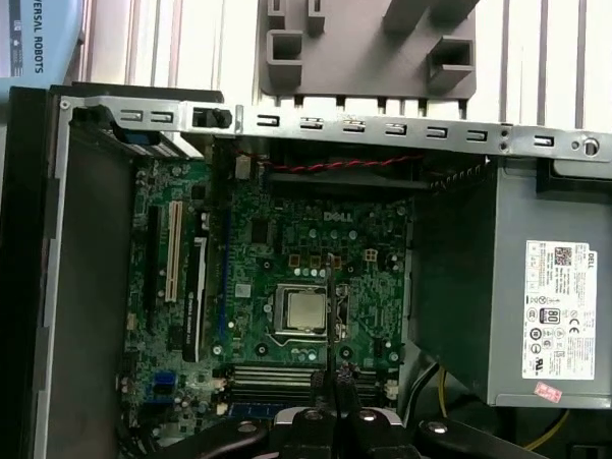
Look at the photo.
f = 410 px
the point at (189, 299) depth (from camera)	0.286 m
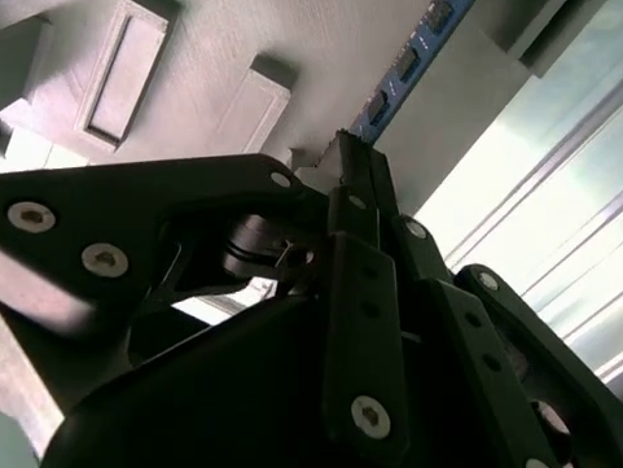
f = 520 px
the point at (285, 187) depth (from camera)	0.117 m
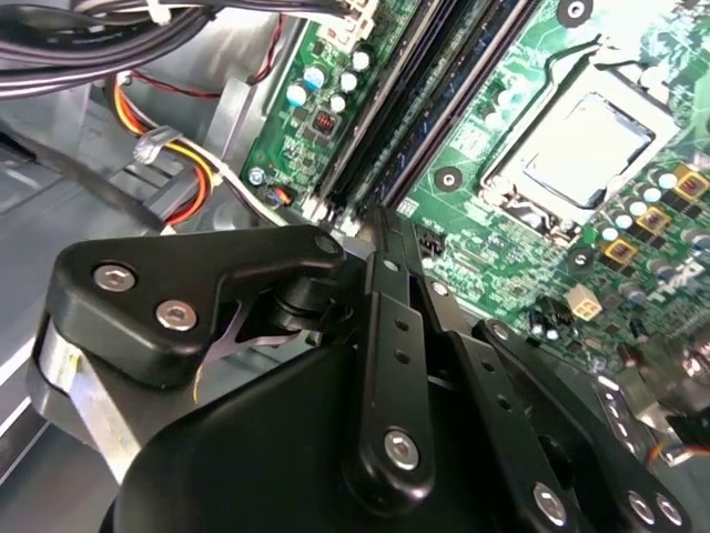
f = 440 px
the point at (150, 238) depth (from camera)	0.088 m
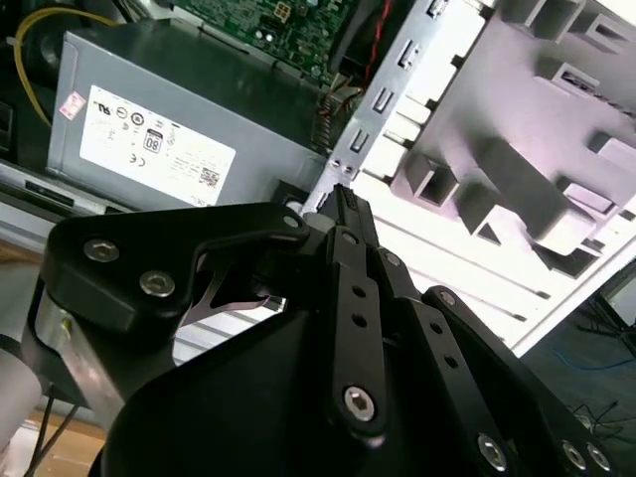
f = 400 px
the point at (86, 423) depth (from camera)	0.844 m
